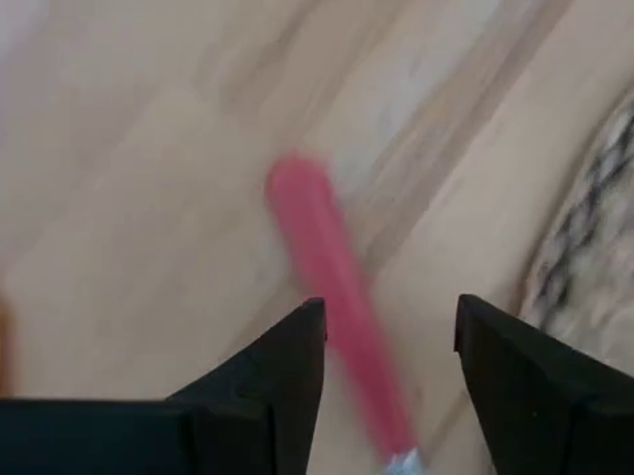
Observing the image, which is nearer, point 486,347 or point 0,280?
point 486,347

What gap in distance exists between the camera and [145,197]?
0.140 meters

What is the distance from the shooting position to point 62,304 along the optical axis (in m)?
0.137

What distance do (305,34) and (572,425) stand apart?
0.136 metres

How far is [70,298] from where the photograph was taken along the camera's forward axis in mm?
137

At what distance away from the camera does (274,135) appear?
142 millimetres

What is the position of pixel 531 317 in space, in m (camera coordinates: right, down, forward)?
(0.069, 0.026, 0.132)

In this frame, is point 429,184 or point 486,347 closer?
point 486,347

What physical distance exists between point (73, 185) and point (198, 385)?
105 mm

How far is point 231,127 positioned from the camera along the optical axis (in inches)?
5.62

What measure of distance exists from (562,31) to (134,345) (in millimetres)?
180

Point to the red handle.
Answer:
(324, 285)

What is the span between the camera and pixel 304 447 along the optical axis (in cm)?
8.0

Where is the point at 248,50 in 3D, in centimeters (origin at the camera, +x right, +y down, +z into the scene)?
(-2.3, -6.3, 14.5)

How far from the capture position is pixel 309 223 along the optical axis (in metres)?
0.135

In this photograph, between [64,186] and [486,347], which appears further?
[64,186]

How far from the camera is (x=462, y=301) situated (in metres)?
0.102

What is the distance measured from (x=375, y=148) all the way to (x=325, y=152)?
1.7 cm
